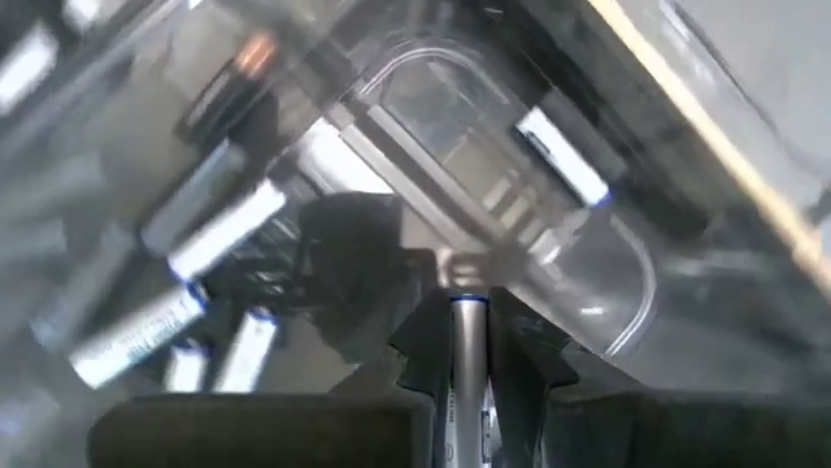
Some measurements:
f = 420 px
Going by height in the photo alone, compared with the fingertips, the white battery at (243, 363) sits lower.
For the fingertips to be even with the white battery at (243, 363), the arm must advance 2 centimetres.
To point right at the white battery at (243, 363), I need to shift 7 centimetres left and 3 centimetres down.
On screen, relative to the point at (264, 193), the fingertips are lower.
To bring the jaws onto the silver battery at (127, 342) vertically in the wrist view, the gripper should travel 2 centimetres down.
